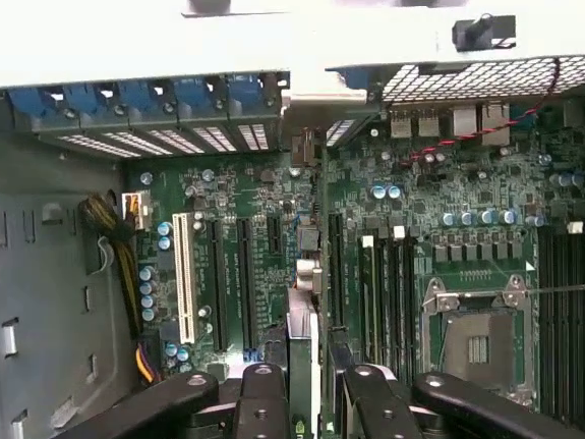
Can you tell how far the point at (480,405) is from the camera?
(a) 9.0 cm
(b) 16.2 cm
(a) 9.0 cm
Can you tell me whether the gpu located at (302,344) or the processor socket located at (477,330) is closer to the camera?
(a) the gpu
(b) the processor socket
(a) the gpu
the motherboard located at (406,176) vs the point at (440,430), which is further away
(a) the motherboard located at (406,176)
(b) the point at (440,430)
(a) the motherboard located at (406,176)
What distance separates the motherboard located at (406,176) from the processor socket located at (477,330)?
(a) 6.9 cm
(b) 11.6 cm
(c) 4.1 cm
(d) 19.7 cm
(b) 11.6 cm
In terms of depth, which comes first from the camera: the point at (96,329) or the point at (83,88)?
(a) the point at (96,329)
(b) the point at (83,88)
(b) the point at (83,88)
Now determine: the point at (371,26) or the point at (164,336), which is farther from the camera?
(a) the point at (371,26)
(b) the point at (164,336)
(b) the point at (164,336)
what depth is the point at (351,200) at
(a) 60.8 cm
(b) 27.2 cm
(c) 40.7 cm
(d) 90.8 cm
(b) 27.2 cm
